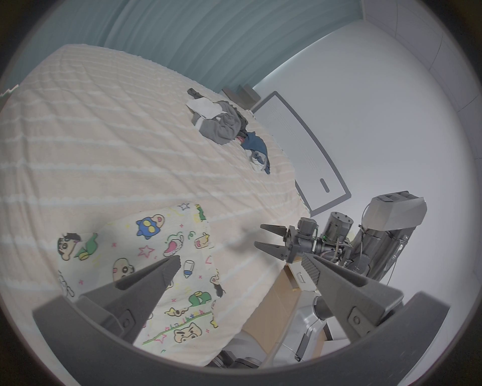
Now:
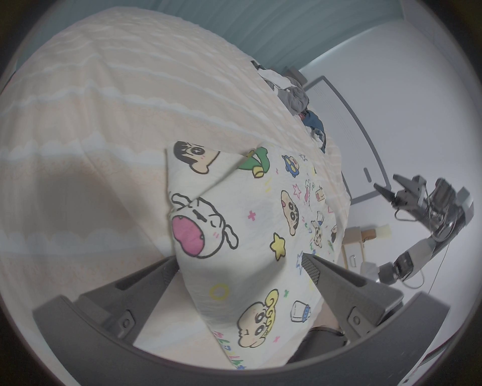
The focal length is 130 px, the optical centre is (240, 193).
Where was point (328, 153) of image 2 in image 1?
[277, 171]
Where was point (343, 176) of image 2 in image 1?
[300, 189]
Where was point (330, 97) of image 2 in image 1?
[283, 112]
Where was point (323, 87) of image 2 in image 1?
[275, 102]
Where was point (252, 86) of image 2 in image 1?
[160, 131]
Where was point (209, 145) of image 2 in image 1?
[84, 228]
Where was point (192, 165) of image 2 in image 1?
[62, 256]
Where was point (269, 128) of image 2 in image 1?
[159, 182]
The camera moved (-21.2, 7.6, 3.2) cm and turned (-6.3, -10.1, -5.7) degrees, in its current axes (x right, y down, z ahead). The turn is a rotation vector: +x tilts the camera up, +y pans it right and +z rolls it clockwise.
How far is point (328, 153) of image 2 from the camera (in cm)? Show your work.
In image 1: (277, 171)
Lens distortion: too large to triangulate
Depth ≈ 87.1 cm
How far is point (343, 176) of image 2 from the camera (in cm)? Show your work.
In image 1: (300, 189)
Lens distortion: too large to triangulate
Depth ≈ 113.0 cm
